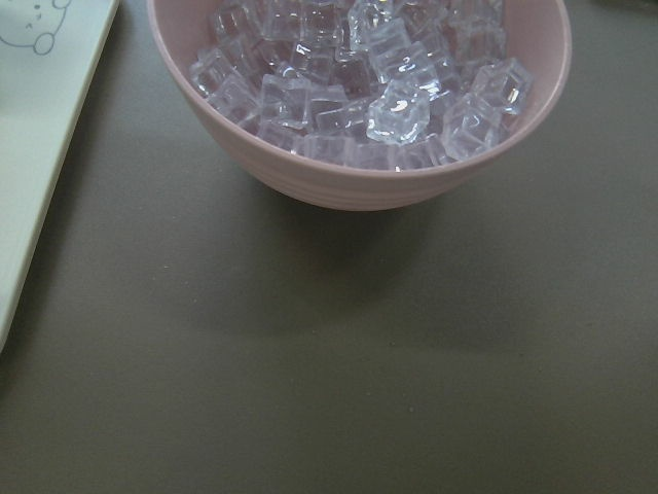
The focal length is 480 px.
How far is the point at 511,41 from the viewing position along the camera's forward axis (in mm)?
259

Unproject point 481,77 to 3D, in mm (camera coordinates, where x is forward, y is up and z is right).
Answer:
(255, 92, 81)

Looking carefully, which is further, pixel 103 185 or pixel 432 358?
pixel 103 185

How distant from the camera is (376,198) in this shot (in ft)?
0.655

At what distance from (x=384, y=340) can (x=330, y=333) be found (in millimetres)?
30

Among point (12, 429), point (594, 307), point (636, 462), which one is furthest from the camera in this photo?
point (594, 307)

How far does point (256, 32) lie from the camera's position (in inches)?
10.46

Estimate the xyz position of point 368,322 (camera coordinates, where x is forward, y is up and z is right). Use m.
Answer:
(0.267, -0.041, 0.022)

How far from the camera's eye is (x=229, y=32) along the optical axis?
0.842 feet

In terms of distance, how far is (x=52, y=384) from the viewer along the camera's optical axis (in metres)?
0.238

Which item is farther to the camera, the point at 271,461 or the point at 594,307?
the point at 594,307

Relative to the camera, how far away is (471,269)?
11.31 inches

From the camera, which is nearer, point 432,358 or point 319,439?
point 319,439

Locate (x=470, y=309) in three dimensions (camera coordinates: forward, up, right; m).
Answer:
(0.277, -0.034, 0.081)

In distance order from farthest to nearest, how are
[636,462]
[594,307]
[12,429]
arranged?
[594,307] → [636,462] → [12,429]

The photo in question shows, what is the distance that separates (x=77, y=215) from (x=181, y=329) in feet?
0.305

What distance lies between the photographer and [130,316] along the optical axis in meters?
0.255

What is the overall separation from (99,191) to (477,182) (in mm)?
235

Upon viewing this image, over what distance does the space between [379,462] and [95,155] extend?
0.241 m

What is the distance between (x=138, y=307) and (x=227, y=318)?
0.158ft

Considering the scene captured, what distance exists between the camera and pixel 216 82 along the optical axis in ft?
0.795

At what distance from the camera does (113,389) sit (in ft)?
0.788

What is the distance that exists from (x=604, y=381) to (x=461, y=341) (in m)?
0.084
